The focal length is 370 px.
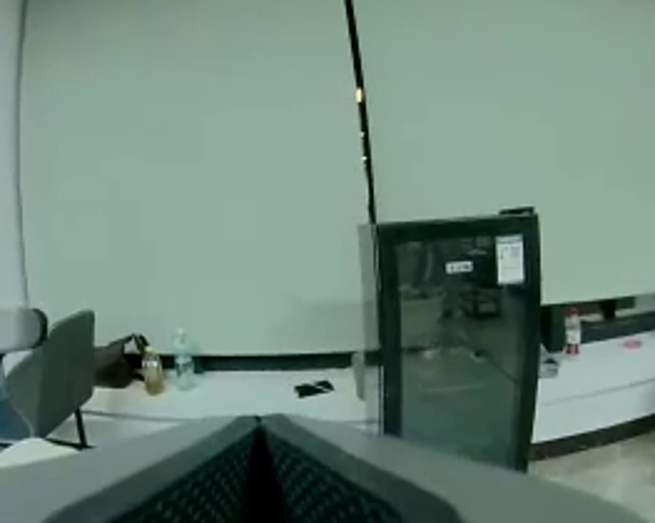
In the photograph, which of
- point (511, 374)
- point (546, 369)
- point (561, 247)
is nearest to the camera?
point (511, 374)

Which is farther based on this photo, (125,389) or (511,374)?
(125,389)

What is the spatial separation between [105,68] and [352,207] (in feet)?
4.35

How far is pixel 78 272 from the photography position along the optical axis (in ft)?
5.00

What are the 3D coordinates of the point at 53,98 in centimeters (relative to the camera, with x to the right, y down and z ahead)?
(-133.2, -80.1, 143.3)

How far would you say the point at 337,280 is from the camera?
154.9cm

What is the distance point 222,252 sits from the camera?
5.012 feet

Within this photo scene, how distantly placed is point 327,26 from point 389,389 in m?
1.43

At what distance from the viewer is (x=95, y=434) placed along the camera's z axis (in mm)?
1425

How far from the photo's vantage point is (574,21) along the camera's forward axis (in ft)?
4.71

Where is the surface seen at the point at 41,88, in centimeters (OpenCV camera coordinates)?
(-142.1, -86.9, 142.4)

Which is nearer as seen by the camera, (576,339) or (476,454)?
(476,454)

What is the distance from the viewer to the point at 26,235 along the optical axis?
150.2cm

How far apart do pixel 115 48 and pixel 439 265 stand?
1695 millimetres

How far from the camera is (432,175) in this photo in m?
1.53

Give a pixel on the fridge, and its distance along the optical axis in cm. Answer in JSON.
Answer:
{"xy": [454, 334], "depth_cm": 84.3}

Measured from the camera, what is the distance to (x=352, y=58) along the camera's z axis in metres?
1.45

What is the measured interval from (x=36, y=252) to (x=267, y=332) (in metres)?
1.23
